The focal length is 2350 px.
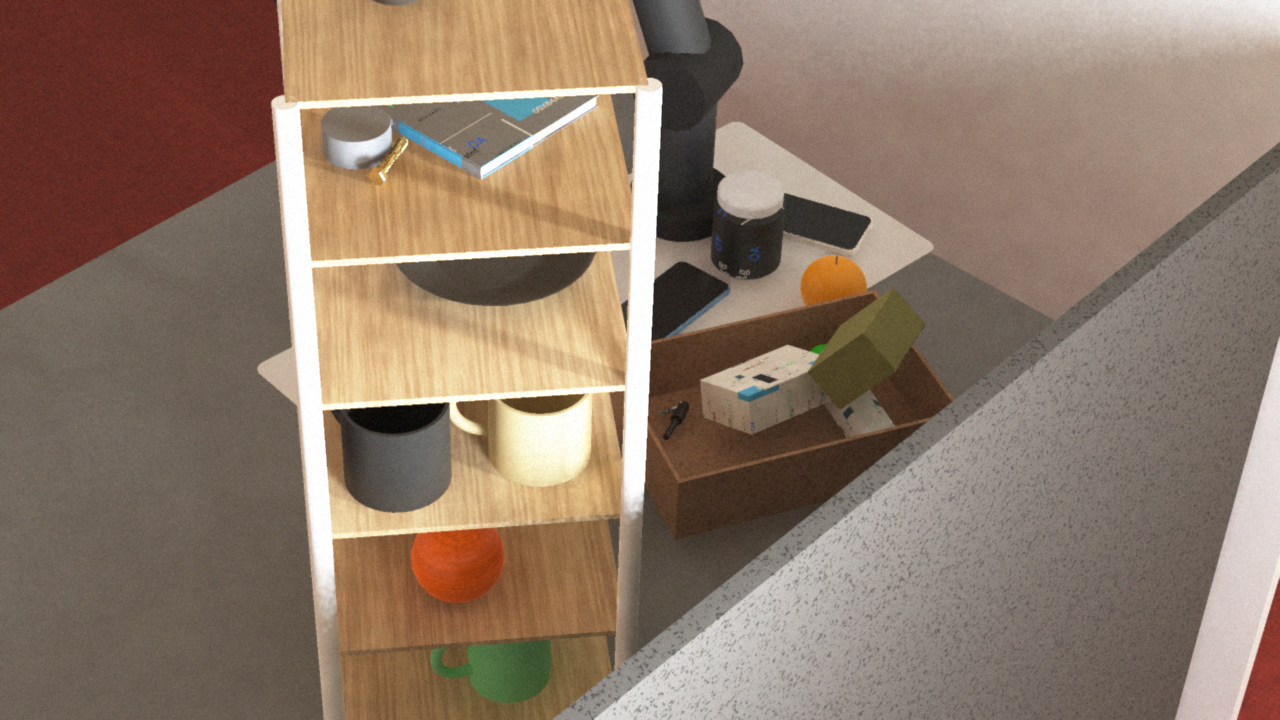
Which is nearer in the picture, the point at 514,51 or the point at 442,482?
the point at 514,51

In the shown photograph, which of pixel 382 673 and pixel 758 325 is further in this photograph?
pixel 758 325

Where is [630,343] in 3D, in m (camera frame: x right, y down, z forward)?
(-0.007, -0.012, 1.753)

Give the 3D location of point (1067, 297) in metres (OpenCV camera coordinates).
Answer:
(0.502, -0.073, 2.760)

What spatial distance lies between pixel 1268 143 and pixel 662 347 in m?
0.68

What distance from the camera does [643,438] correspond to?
1817 mm

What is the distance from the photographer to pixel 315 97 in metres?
1.59

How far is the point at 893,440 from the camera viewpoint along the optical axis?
89.60 inches

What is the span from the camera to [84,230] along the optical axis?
3914 mm

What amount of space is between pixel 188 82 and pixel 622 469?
260.7 centimetres

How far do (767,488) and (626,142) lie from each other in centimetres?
63.4

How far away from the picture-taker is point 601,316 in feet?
6.07

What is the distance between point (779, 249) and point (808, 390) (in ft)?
0.90

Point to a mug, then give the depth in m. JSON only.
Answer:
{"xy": [396, 458], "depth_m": 1.831}

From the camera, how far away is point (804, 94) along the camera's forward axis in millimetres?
2904

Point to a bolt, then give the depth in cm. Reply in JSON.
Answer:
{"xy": [387, 162], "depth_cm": 174.8}

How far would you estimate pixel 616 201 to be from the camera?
173.7cm

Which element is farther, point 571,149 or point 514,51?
point 571,149

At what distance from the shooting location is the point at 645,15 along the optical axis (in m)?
2.46
